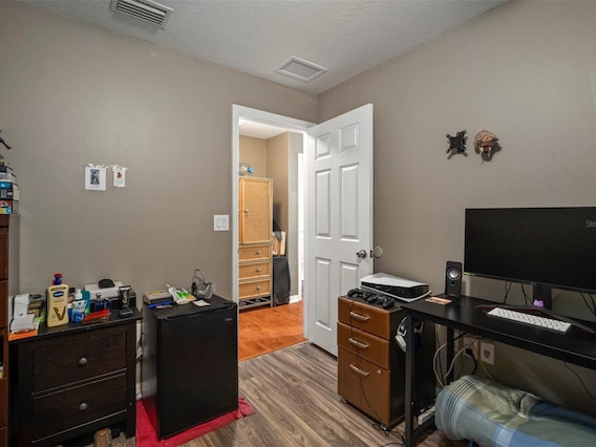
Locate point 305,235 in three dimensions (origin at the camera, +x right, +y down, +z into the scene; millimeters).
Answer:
(72, 121, 3073)

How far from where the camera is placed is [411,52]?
2.33m

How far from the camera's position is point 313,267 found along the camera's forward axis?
9.79ft

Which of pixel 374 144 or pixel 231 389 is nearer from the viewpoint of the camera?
pixel 231 389

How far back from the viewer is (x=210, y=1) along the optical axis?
176 centimetres

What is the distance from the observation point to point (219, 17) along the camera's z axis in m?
1.90

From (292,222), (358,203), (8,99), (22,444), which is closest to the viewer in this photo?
(22,444)

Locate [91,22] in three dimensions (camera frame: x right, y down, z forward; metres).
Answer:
(-1.33, -1.29, 1.95)

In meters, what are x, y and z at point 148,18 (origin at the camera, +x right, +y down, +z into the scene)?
(-0.93, -1.27, 1.89)

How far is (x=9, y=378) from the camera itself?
4.93 ft

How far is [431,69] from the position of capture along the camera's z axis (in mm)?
2215

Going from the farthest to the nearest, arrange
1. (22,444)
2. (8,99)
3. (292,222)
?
(292,222), (8,99), (22,444)

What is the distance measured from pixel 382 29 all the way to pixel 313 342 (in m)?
2.63

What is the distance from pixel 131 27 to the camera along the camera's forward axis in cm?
199

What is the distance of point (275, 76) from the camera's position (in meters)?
2.70

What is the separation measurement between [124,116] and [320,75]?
1.62 meters

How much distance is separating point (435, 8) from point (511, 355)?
2.09 meters

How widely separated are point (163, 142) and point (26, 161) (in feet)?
2.63

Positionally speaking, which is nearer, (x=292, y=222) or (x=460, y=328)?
(x=460, y=328)

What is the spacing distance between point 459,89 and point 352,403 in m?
2.17

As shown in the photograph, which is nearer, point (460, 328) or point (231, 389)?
point (460, 328)

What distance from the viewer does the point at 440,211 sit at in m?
2.18

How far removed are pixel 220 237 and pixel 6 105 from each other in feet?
5.02
